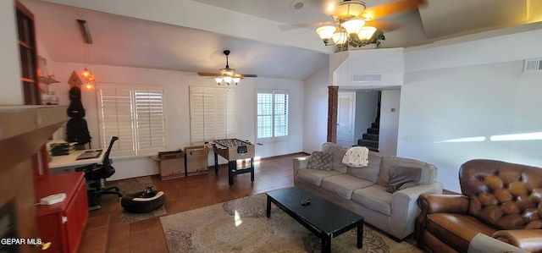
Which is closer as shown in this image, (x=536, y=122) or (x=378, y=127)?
(x=536, y=122)

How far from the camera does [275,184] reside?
16.7 feet

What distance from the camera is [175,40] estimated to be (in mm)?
4398

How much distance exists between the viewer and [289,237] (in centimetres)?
301

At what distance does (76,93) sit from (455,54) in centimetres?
739

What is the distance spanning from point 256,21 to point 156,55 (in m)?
2.40

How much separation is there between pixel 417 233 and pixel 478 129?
8.70 feet

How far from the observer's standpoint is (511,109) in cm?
368

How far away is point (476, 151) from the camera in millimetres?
4078

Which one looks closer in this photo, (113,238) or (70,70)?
(113,238)

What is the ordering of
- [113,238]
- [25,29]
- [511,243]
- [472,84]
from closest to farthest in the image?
1. [511,243]
2. [25,29]
3. [113,238]
4. [472,84]

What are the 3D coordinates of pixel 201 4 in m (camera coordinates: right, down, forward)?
(-1.06, -1.88, 3.42)

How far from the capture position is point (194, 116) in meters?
5.90

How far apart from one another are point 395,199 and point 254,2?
140 inches

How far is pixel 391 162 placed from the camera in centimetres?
361

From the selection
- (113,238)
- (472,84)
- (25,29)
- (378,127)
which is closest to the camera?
(25,29)

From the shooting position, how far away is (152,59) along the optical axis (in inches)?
194

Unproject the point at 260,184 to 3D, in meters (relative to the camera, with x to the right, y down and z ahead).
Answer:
(-0.24, 1.32, 5.07)

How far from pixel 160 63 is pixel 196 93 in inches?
43.9

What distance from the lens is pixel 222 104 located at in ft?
20.7

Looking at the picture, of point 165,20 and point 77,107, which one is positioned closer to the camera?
point 165,20

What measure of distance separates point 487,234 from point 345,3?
2777 millimetres

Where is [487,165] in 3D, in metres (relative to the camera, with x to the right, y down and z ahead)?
(2.65, 0.48, 2.72)
